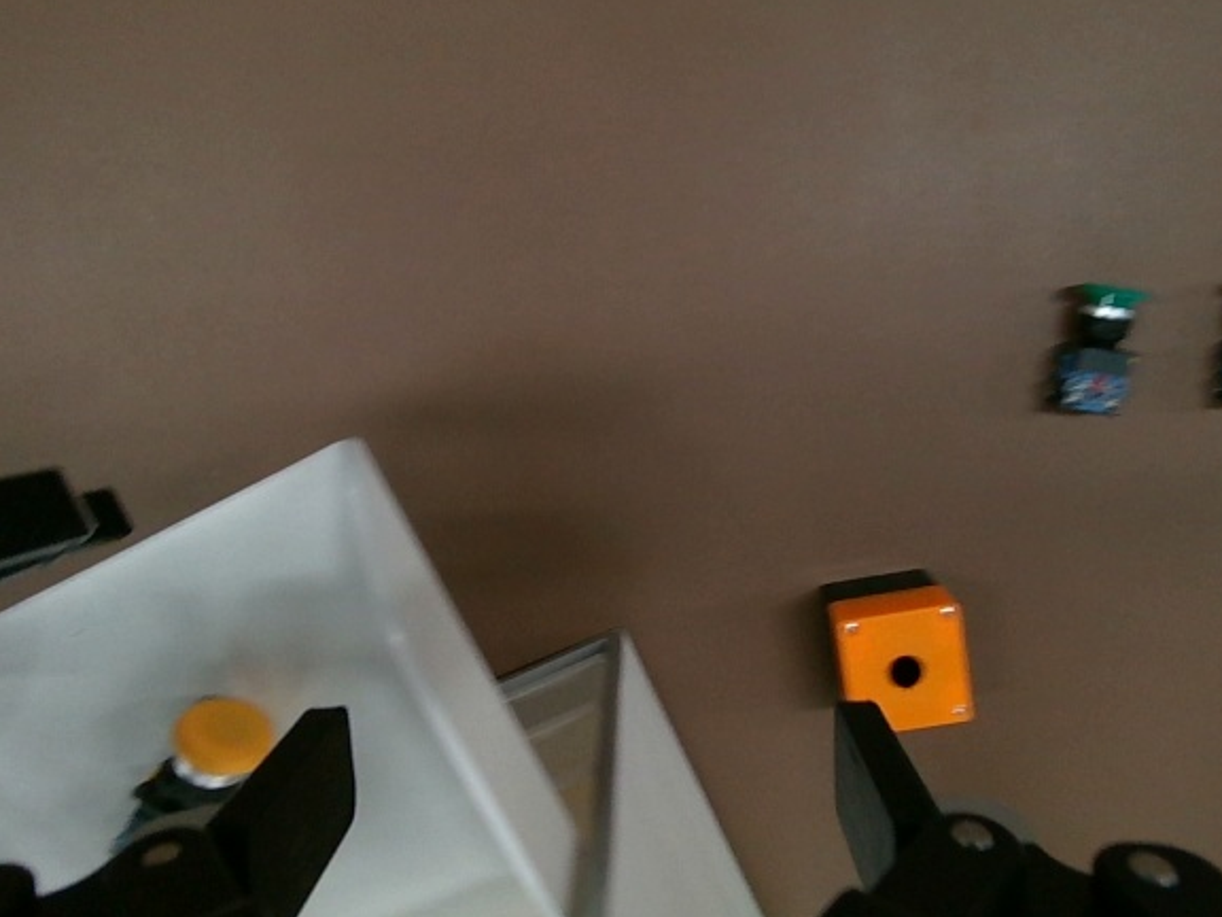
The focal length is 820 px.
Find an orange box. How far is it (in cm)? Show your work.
Pixel: (900, 644)
Edge pixels: (888, 576), (912, 729)
Span in pixels = sqrt((912 - 888)^2 + (729 - 576)^2) = 155 px
Physical span: about 9.5 cm
Distance = focal length * physical span / span in pixels = 820 * 9.5 / 155 = 50.3 cm
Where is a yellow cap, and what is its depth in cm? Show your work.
Pixel: (225, 735)
Edge pixels: (223, 699), (223, 775)
Span in pixels = 775 - 699 = 76 px
Physical span: about 3.1 cm
Distance = focal length * physical span / span in pixels = 820 * 3.1 / 76 = 33.4 cm
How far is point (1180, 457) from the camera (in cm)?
53.3
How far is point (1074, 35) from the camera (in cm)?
49.2
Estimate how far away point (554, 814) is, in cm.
33.0
